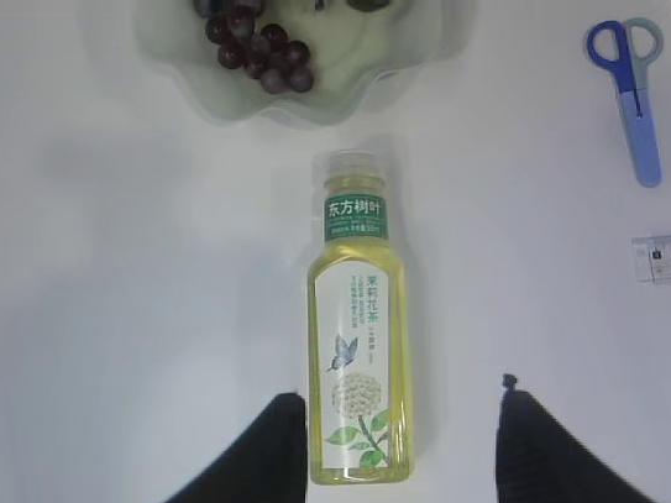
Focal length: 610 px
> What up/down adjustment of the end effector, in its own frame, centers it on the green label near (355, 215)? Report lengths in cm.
The gripper should go 3 centimetres down.
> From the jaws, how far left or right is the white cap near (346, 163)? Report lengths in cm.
Should be 3 centimetres left.
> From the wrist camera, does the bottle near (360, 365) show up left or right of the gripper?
Confirmed: left.
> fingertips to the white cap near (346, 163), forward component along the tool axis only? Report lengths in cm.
The white cap near (346, 163): 29 centimetres.
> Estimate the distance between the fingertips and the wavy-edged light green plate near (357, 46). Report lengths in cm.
Distance is 39 centimetres.
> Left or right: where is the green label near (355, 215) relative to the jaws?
I'd say left.
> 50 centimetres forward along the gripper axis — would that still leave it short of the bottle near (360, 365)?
No.
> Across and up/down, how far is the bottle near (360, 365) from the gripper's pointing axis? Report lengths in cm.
Move the gripper 2 centimetres left and 10 centimetres down.
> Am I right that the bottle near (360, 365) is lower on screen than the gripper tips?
No.
